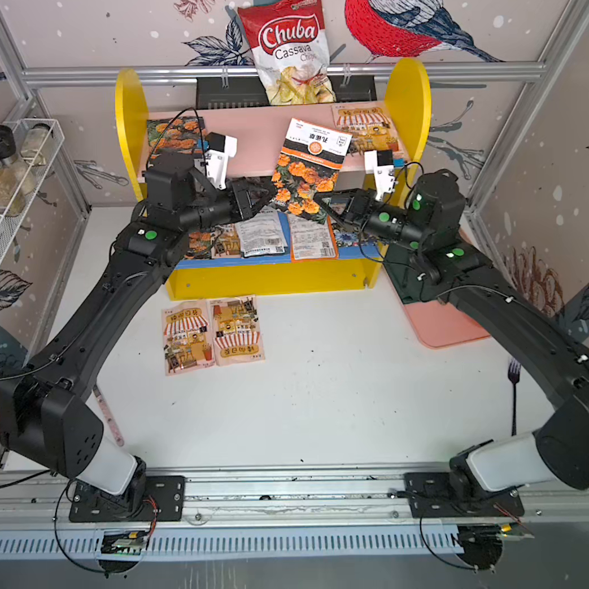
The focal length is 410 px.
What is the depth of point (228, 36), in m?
0.927
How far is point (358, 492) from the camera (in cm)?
76.2
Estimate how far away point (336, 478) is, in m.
0.779
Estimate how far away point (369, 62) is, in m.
0.977
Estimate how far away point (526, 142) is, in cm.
104.9
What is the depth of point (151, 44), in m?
0.920
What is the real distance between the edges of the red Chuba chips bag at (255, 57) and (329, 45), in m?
0.163
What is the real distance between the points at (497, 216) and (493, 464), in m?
0.781
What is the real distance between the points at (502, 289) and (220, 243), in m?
0.581
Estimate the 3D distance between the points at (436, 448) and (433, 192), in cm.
55.2
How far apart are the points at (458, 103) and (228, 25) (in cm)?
61.7
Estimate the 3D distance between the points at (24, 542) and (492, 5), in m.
1.363
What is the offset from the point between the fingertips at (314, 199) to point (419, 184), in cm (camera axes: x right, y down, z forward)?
13.0, -0.9, -13.0
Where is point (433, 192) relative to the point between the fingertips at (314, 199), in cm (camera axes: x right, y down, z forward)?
14.5, 0.4, -14.3
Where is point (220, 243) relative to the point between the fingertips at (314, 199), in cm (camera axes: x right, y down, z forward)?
-18.5, 8.1, 23.3
